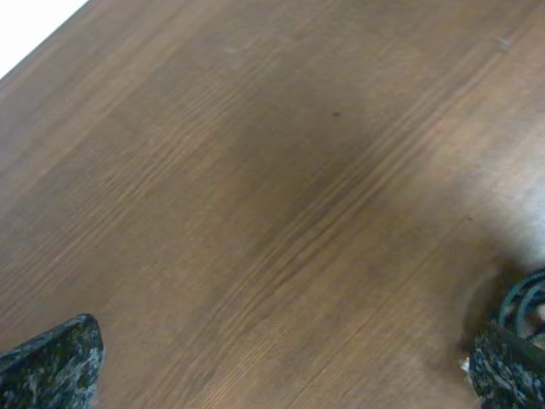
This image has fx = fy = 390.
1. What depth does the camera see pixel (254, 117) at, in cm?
Somewhere near 39.3 cm.
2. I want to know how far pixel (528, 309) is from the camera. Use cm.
The depth is 29.0 cm.
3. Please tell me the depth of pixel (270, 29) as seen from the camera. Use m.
That's 0.418 m.
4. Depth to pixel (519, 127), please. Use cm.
The camera is 33.6 cm from pixel (519, 127).
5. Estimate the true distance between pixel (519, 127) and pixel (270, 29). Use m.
My estimate is 0.270 m.
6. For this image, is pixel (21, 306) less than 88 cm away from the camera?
Yes
